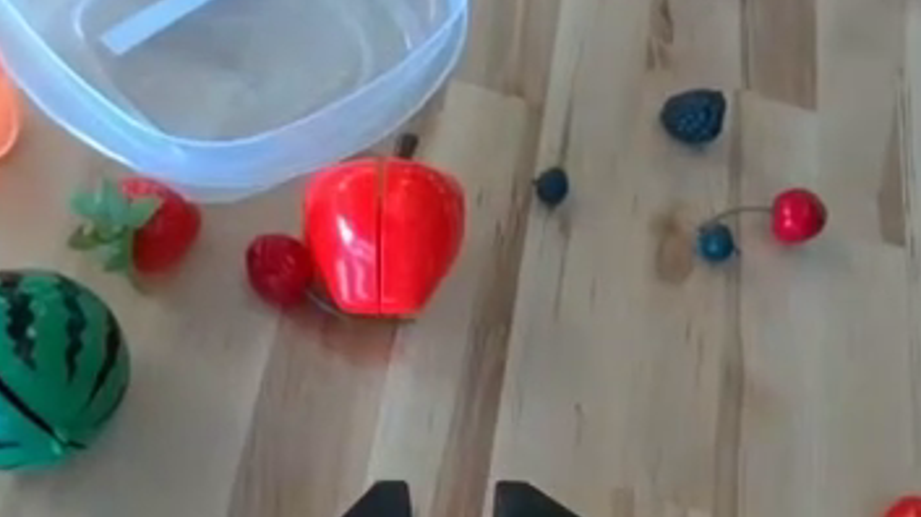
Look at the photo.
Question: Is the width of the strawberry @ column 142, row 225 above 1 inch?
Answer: yes

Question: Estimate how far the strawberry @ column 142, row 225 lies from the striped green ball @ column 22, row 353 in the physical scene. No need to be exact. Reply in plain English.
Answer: The distance of the striped green ball @ column 22, row 353 from the strawberry @ column 142, row 225 is about 3 inches.

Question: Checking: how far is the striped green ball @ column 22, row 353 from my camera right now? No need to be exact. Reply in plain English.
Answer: The camera depth at the striped green ball @ column 22, row 353 is 9 inches.

